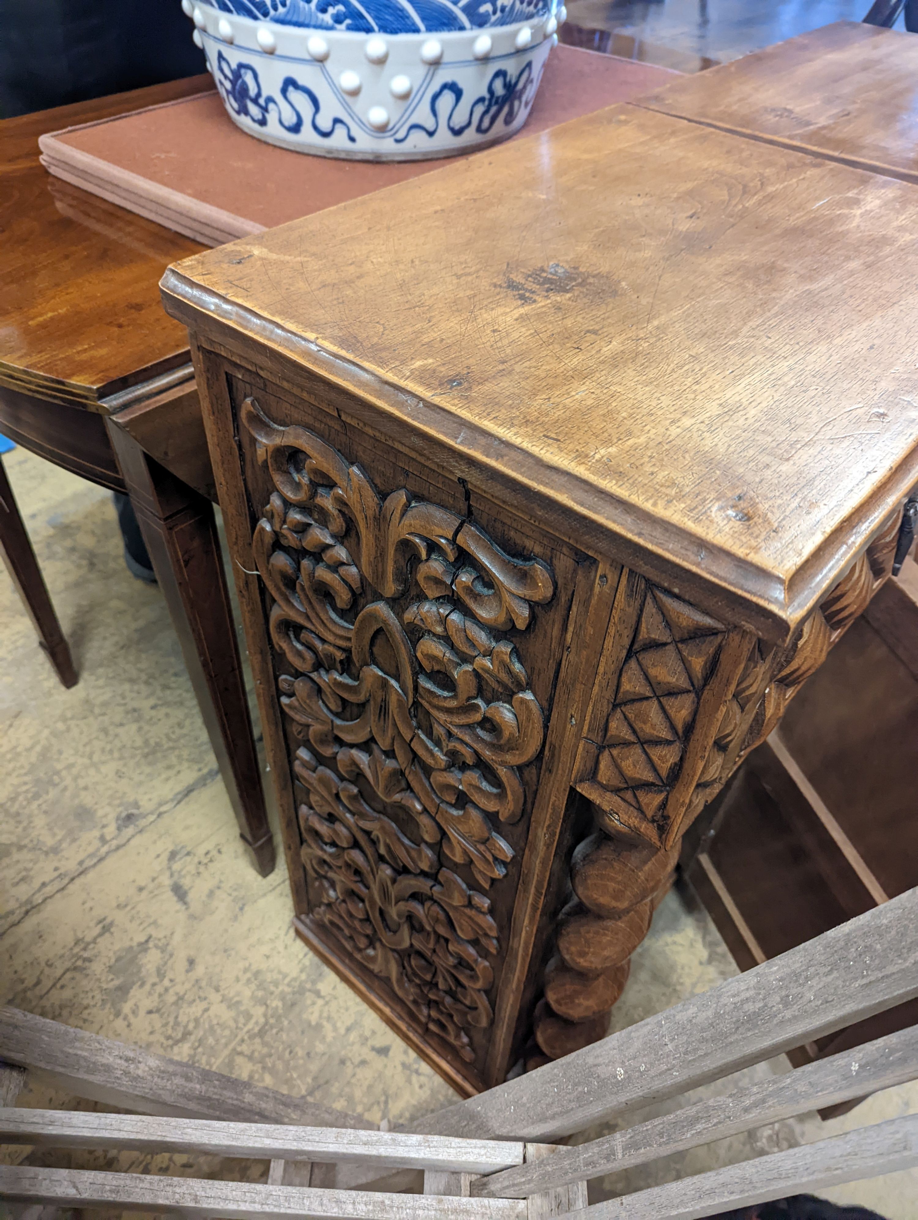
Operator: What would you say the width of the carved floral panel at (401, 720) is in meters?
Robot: 0.225 m.
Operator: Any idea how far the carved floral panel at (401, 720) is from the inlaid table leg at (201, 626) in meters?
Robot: 0.366 m.
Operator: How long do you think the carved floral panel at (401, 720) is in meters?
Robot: 0.597 m.
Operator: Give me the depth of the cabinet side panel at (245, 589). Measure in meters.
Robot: 1.077 m.
